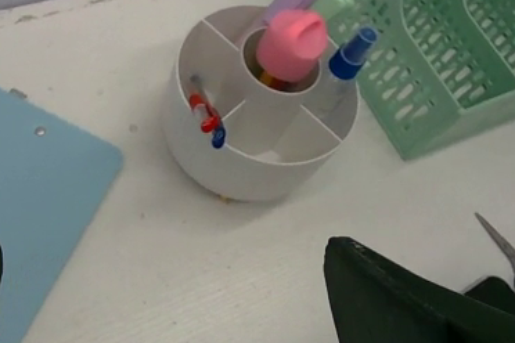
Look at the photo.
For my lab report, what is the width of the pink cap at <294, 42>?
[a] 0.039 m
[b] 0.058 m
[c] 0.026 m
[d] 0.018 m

a

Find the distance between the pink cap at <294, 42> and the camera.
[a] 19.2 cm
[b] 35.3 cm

b

